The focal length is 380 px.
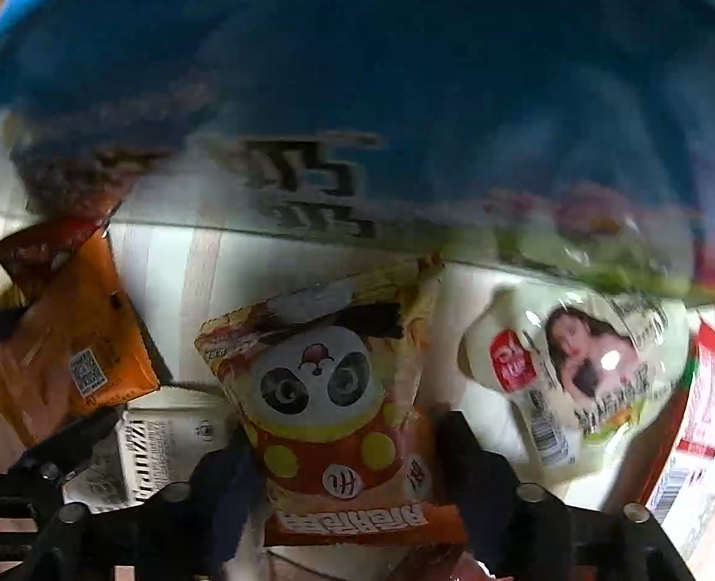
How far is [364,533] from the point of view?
0.095 meters

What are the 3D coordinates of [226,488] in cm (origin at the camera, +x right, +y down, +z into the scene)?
(-3.2, 4.7, 7.8)

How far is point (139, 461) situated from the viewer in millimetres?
127

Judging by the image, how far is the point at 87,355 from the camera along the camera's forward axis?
0.429 ft

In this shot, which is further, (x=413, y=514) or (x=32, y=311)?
(x=32, y=311)

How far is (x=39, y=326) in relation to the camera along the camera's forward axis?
0.435ft

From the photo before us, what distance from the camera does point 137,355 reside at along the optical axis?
0.424ft

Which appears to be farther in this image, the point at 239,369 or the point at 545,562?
the point at 239,369

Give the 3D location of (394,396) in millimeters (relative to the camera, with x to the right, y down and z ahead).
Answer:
(10, 27, 93)

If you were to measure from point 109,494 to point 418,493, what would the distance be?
0.145 metres

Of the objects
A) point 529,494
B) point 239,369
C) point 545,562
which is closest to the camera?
point 545,562

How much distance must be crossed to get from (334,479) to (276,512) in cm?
2.4

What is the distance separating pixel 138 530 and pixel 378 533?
0.224 ft

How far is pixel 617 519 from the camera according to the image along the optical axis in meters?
0.060

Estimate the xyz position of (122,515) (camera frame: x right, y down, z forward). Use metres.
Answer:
(-0.055, 0.051, 0.063)

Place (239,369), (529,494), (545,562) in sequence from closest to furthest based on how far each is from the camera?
1. (545,562)
2. (529,494)
3. (239,369)

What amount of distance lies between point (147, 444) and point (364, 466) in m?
0.094

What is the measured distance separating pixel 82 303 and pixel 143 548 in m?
0.121

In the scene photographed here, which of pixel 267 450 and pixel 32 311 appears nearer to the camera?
pixel 267 450

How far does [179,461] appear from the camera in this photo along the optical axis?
4.96 inches

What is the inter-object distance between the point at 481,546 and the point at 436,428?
3.8 centimetres

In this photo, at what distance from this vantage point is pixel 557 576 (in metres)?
0.046

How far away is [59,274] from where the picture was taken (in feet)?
0.450
